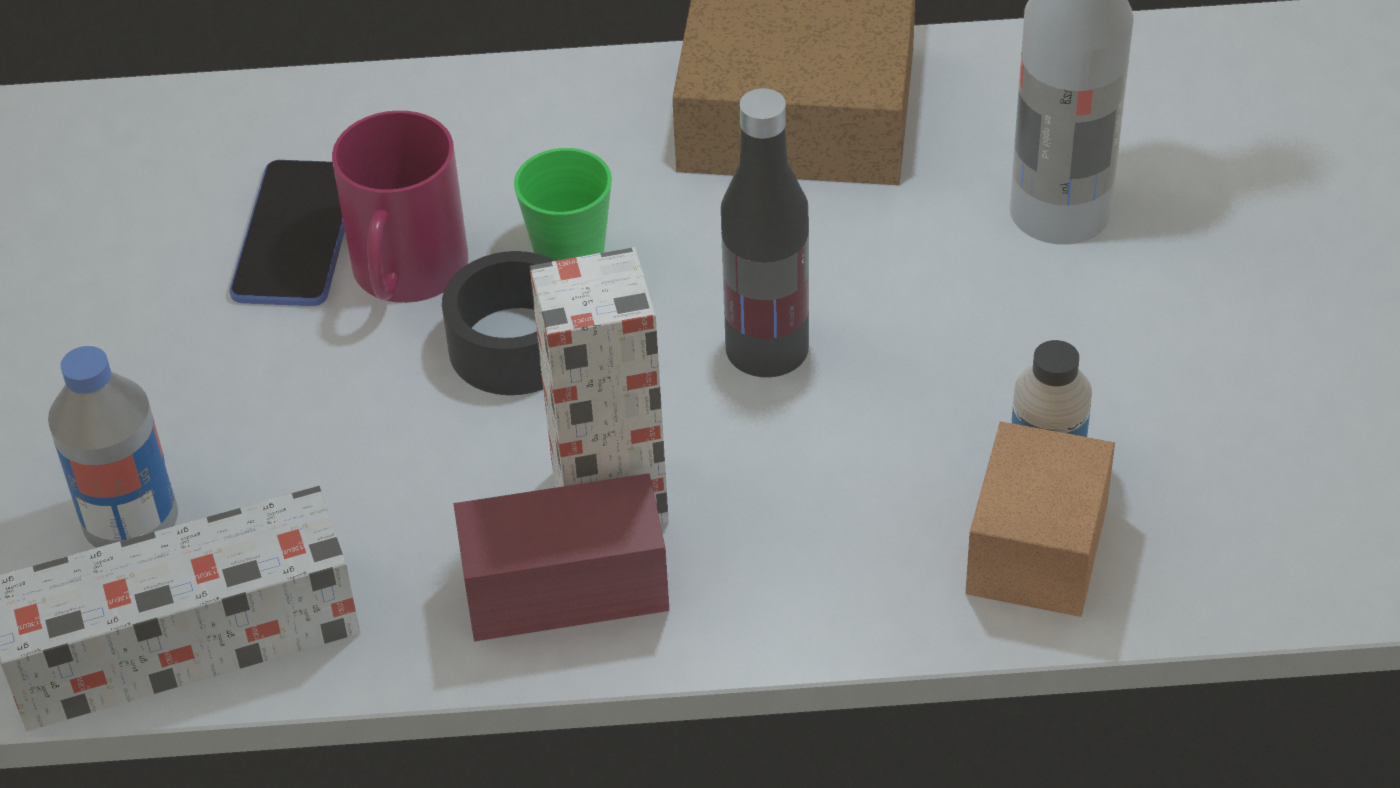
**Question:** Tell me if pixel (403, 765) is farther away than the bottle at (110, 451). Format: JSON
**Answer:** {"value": true}

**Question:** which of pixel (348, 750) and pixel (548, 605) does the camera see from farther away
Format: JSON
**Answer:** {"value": "pixel (348, 750)"}

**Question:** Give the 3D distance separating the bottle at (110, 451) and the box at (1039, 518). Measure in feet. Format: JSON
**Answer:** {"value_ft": 2.0}

